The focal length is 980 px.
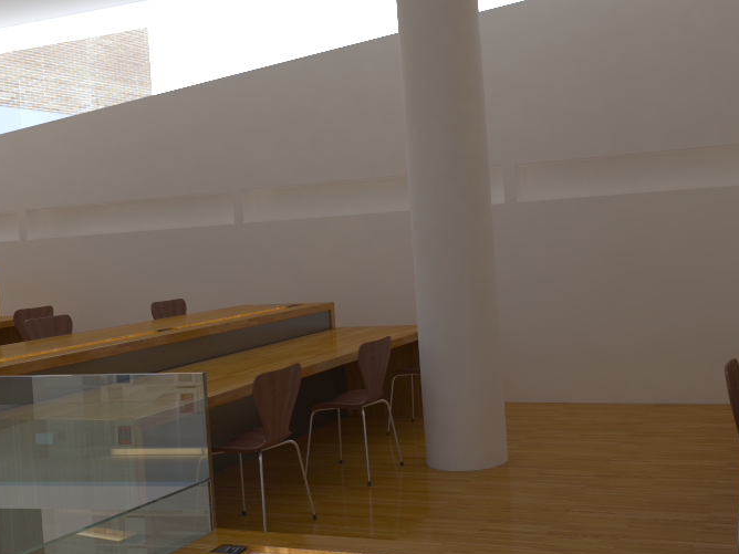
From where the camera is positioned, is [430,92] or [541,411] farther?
[541,411]

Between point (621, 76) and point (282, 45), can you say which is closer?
point (621, 76)

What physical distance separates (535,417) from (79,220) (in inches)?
178

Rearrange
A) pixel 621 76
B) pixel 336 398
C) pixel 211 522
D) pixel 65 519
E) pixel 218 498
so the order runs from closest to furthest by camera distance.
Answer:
pixel 211 522
pixel 65 519
pixel 218 498
pixel 336 398
pixel 621 76

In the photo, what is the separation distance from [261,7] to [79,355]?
13.1ft

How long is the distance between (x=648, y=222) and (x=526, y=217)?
83 centimetres

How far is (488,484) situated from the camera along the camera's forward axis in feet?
15.3

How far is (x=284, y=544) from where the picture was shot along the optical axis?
10.6 feet

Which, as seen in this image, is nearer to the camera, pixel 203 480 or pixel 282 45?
pixel 203 480

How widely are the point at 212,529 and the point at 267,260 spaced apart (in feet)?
13.9

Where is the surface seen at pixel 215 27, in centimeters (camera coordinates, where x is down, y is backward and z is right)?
(-199, -778, -123)

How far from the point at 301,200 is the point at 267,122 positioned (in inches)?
26.1

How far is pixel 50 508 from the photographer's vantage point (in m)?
3.72

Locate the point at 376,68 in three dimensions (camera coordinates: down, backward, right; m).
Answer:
(-1.52, -7.08, 0.05)

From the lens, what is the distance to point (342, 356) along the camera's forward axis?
16.9ft

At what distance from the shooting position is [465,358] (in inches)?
195

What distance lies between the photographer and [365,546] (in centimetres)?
313

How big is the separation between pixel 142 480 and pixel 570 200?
3891 millimetres

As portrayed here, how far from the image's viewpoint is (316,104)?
7307 millimetres

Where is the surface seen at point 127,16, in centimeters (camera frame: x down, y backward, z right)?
(-217, -813, -200)

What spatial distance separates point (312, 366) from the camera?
4.84 meters

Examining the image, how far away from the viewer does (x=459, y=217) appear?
194 inches

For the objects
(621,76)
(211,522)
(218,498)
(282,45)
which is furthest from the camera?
(282,45)
